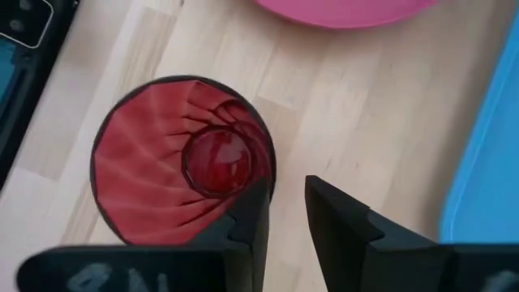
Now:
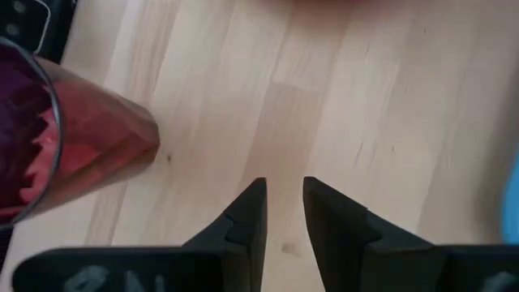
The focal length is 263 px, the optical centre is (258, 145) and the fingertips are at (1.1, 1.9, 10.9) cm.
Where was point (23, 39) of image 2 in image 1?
[24, 34]
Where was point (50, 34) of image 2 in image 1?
[51, 31]
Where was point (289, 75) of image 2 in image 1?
[273, 92]
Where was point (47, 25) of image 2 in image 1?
[49, 22]
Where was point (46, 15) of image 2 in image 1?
[49, 12]
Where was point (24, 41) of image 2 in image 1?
[25, 38]
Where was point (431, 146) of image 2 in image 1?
[387, 162]
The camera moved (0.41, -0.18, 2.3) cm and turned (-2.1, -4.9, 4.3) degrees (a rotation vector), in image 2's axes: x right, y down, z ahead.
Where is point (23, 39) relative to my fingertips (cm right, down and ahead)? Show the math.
Match in image 1: (24, 34)
Lens distortion: small
Without the rotation = (24, 34) rotated by (2.1, 4.9, -4.3) degrees = (51, 47)
Parallax in x = 51 − 23 = 28 px
Pixels from centre = 51 − 258 = -207 px
Depth = (focal length × move right − pixels from centre × move ahead) ÷ parallax = (263 × 0.41 − (-207) × 2.3) ÷ 28 = (107.83 − (-476.1)) ÷ 28 = 583.93 ÷ 28 = 20.9 cm
Right of the camera ≈ -18.9 cm
Down from the camera ≈ -8.6 cm
From the fingertips = (right, down, depth) − fingertips = (-18.9, -8.6, 20.9) − (1.1, 1.9, 10.9) = (-20.0, -10.5, 10.0) cm
Would the fingertips close on that exact spot? no
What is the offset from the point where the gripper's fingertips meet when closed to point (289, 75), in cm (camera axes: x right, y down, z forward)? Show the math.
Match in image 1: (273, 92)
Lens distortion: small
Without the rotation = (273, 92) rotated by (2.1, 4.9, -4.3) degrees = (291, 80)
Parallax in y = 80 − 75 = 5 px, too small to triangulate
Estimated depth ≈ 21.1 cm
Right of the camera = (x − centre x) × depth ÷ focal length = (289 − 258) × 21.1 ÷ 263 = 2.5 cm
Down from the camera = (y − centre y) × depth ÷ focal length = (75 − 145) × 21.1 ÷ 263 = -5.6 cm
From the fingertips = (right, down, depth) − fingertips = (2.5, -5.6, 21.1) − (1.1, 1.9, 10.9) = (1.4, -7.5, 10.2) cm
Would the fingertips close on that exact spot? no
